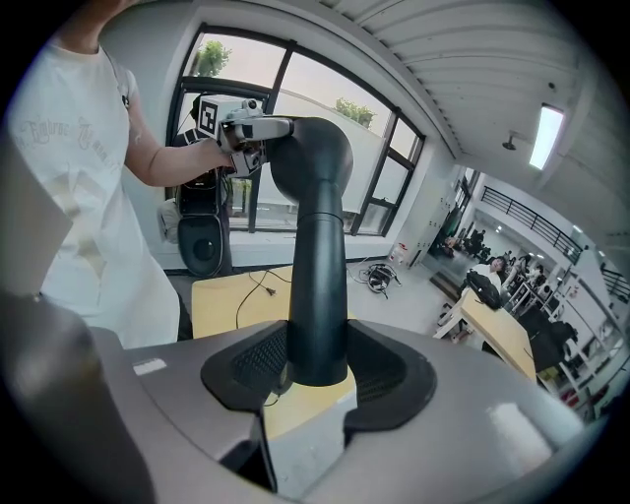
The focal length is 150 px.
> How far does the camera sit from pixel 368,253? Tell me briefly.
262 centimetres, roughly.
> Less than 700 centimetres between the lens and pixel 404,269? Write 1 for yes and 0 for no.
1
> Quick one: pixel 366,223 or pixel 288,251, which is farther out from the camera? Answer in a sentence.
Pixel 366,223, it's more distant.
